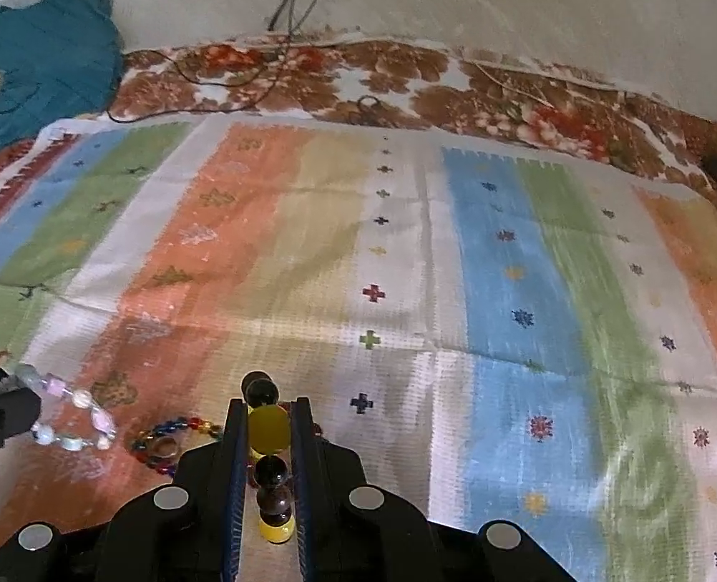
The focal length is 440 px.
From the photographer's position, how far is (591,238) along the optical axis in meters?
0.502

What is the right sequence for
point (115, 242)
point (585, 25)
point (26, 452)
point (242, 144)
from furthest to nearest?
point (585, 25)
point (242, 144)
point (115, 242)
point (26, 452)

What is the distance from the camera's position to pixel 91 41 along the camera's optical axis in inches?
30.11

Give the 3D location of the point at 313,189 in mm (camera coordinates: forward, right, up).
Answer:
(517, -51, 122)

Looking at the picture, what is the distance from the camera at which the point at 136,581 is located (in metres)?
0.047

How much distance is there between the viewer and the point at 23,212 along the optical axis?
47.0 centimetres

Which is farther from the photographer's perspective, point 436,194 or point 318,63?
point 318,63

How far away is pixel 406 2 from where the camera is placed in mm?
780

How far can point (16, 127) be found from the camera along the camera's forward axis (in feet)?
2.043

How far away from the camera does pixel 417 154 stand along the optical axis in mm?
607

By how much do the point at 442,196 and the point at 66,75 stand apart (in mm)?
779

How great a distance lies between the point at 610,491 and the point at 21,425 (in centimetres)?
36.6

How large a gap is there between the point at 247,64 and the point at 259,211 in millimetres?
524

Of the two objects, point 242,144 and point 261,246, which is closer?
point 261,246

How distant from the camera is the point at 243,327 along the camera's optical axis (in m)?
0.357

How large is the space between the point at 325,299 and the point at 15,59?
3.218 feet

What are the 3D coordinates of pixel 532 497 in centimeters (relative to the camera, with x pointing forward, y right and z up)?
(26.9, 12.9, -14.0)

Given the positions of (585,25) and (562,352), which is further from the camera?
(585,25)

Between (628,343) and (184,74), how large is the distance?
89.8 cm

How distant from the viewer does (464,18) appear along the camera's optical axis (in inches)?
30.94

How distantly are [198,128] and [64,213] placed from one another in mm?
259

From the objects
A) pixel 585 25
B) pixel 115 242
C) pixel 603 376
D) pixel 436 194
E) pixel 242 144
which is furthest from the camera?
pixel 585 25

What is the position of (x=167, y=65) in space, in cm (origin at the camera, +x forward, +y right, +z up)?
(80.5, -39.4, 50.3)
